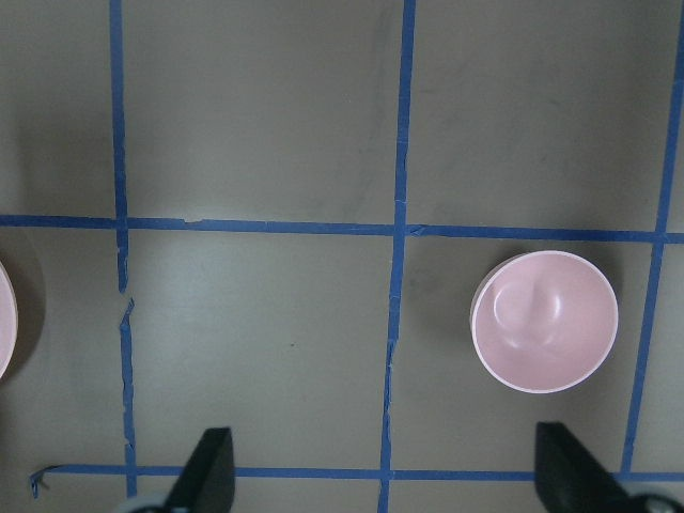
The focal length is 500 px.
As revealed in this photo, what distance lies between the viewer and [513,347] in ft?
1.474

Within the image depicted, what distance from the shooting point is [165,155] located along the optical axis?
16.72 inches

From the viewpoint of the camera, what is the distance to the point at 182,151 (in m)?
0.424

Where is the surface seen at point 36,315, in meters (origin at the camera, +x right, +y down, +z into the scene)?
(-0.276, 0.052, 0.445)

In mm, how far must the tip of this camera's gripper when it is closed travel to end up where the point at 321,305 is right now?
292

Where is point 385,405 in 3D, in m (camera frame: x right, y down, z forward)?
(0.040, 0.139, 0.468)

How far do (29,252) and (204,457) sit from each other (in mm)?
397

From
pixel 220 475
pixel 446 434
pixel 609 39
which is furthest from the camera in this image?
pixel 446 434

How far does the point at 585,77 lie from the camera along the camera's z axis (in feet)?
1.382

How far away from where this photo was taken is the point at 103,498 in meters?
0.478

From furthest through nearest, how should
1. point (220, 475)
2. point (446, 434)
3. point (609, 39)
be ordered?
point (446, 434) → point (609, 39) → point (220, 475)

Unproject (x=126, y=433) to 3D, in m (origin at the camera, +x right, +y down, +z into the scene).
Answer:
(-0.204, 0.165, 0.467)

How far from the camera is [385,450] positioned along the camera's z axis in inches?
18.74

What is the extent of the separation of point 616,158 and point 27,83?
19.97 inches

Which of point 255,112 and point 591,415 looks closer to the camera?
point 255,112

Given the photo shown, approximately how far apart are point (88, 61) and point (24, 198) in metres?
0.130

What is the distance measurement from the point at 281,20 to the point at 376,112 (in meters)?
0.108

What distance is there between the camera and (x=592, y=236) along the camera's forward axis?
1.464ft

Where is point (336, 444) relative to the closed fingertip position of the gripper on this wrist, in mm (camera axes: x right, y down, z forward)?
(-19, 120, 313)

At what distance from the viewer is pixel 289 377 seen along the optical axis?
1.513 ft

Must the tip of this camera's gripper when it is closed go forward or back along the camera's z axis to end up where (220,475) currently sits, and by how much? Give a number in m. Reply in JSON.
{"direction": "back", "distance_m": 0.028}

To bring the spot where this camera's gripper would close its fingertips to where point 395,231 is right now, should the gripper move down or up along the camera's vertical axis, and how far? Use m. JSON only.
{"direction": "up", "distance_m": 0.082}

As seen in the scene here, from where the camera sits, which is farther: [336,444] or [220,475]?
[336,444]

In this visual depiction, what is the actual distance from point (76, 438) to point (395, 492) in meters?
0.309

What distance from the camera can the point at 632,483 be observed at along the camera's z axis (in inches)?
19.24

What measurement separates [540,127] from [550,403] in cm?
25.7

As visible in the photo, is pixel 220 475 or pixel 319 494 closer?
pixel 220 475
